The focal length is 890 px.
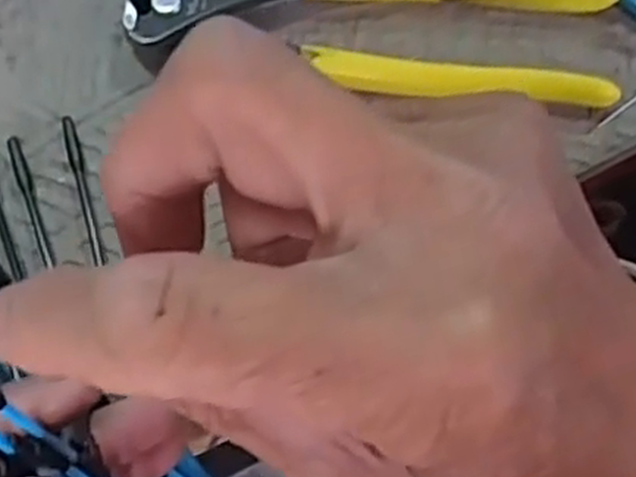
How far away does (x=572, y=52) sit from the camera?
12.42 inches

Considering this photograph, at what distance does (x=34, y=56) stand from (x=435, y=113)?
201mm

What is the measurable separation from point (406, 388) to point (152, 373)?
0.111 ft

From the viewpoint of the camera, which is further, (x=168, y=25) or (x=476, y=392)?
(x=168, y=25)

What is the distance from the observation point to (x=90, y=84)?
12.27 inches

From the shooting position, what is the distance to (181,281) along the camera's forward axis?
11.9cm

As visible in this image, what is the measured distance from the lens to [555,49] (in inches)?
12.44

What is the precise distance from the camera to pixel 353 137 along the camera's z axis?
0.12 metres

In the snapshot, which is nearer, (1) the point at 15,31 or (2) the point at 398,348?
(2) the point at 398,348

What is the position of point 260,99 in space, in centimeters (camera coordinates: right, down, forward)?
(-0.8, -1.9, 12.1)

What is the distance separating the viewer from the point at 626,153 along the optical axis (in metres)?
0.31

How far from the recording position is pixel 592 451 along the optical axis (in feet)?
0.45

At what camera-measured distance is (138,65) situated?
1.036ft

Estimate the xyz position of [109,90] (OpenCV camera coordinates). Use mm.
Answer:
(-73, -52, 311)

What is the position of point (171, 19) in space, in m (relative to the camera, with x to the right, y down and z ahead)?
(-0.050, -0.074, 0.304)

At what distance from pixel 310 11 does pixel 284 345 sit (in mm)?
228

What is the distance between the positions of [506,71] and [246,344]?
8.35 inches

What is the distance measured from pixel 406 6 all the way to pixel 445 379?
0.23m

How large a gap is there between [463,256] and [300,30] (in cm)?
21.3

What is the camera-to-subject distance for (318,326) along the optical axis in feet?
0.38
